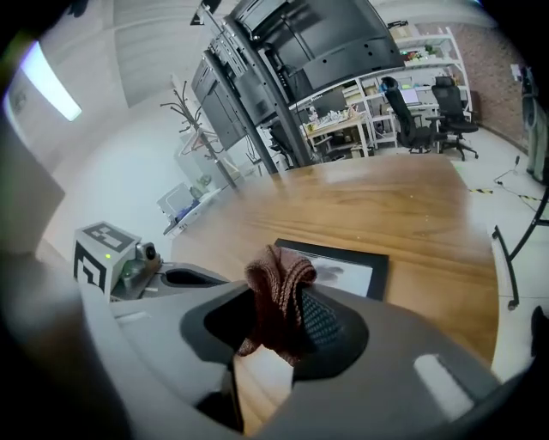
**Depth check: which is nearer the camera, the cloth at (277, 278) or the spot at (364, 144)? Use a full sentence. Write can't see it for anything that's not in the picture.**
The cloth at (277, 278) and the spot at (364, 144) differ in depth, and the closer of them is the cloth at (277, 278).

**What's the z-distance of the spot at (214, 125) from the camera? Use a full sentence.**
Measured from the camera, the spot at (214, 125) is 83.2 centimetres away.

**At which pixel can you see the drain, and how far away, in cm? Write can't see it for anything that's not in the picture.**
can't see it

